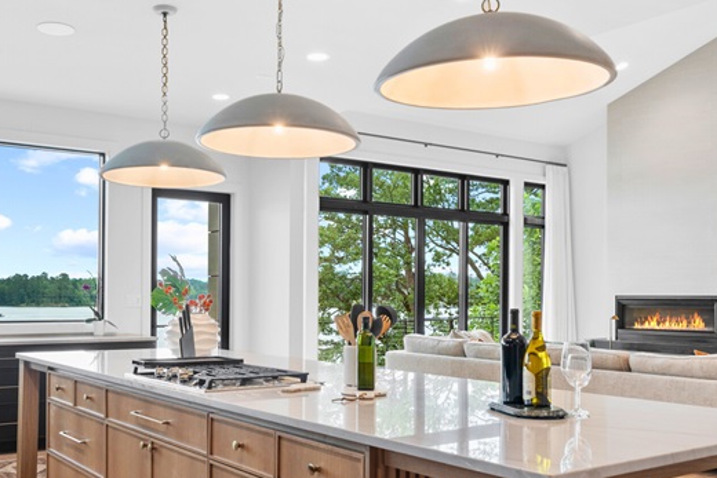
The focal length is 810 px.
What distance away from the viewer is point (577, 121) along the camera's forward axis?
9.57 meters

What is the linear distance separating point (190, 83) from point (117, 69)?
0.66m

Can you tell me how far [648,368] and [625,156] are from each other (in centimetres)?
500

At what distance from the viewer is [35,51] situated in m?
5.16

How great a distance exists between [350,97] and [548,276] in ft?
13.3

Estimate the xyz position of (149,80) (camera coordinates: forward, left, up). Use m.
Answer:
(5.91, 1.53, 1.14)

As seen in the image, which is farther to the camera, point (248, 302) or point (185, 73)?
point (248, 302)

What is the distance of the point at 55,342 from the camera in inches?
228

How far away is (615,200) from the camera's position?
9336 mm

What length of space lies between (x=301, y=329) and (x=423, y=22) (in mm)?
3180

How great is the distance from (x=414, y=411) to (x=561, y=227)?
26.3 ft

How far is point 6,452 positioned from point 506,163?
626 centimetres

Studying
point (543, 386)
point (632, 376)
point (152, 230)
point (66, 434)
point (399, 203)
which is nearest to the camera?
point (543, 386)

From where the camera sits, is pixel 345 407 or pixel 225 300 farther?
pixel 225 300

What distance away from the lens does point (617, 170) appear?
30.7 feet

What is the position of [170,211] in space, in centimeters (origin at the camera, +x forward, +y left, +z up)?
(721, 170, 24)

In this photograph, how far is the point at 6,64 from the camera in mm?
5370

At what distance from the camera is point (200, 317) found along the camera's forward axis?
138 inches

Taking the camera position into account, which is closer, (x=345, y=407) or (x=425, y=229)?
(x=345, y=407)

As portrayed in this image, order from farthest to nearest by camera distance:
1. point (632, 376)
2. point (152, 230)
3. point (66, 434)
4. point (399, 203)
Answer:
point (399, 203), point (152, 230), point (632, 376), point (66, 434)

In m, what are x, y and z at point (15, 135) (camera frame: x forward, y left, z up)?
(6.24, 2.71, 0.81)

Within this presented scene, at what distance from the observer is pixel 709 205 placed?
853 cm

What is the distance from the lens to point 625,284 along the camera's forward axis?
9.14 m
